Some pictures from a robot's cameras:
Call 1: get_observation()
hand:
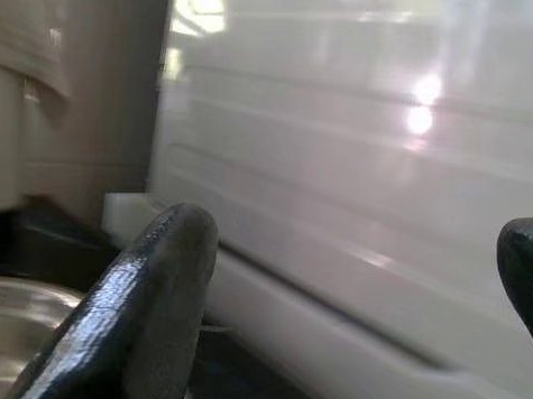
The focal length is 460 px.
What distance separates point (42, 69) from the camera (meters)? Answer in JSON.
{"result_m": 0.464}
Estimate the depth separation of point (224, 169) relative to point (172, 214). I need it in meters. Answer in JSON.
{"result_m": 0.348}
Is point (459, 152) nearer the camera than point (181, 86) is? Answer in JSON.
{"result": true}
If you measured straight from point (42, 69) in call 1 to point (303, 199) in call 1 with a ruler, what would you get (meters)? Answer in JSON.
{"result_m": 0.299}
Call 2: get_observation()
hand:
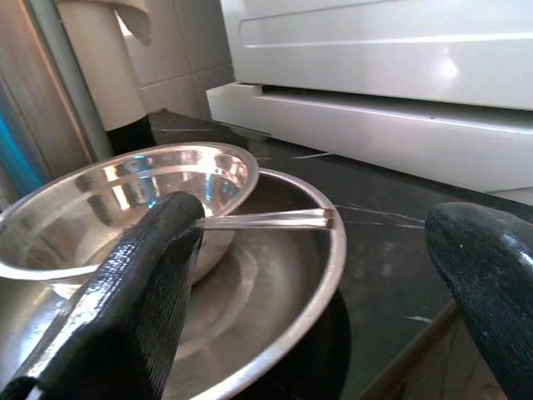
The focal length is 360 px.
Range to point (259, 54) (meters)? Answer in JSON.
{"result_m": 0.444}
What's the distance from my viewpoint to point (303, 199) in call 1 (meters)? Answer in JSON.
{"result_m": 0.369}
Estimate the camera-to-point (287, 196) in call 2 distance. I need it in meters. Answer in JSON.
{"result_m": 0.221}
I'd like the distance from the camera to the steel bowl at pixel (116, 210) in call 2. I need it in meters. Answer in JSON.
{"result_m": 0.227}
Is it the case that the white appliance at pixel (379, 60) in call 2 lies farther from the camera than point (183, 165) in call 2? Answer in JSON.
{"result": true}
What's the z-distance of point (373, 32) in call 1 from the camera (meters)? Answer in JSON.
{"result_m": 0.322}
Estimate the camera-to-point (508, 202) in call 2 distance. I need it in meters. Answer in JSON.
{"result_m": 0.229}
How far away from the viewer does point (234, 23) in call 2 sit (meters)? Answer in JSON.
{"result_m": 0.461}
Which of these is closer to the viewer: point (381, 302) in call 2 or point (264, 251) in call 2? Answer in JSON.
{"result": "point (381, 302) in call 2"}
